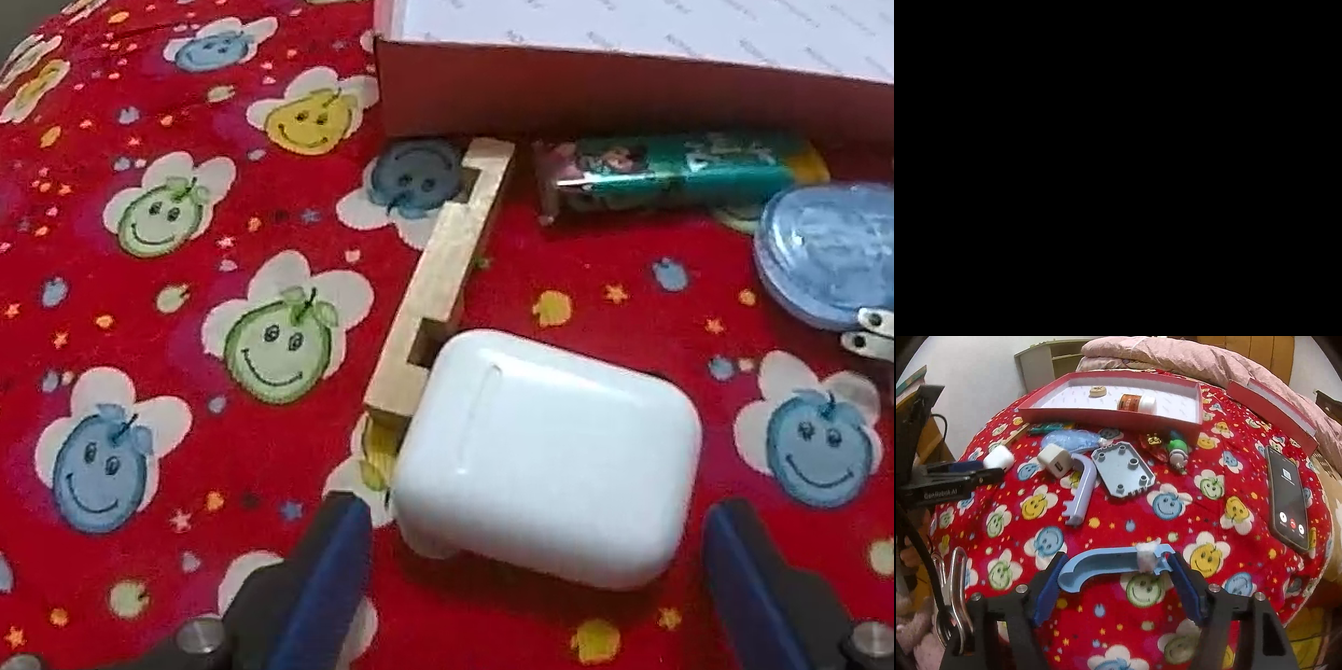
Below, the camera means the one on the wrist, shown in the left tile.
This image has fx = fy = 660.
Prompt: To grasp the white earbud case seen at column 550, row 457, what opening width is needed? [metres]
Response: 0.054 metres

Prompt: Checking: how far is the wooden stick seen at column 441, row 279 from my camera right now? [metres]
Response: 0.144 metres

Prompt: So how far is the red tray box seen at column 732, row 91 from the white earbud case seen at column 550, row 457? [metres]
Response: 0.108 metres

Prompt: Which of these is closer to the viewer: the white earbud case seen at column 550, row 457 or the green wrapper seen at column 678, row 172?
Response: The white earbud case

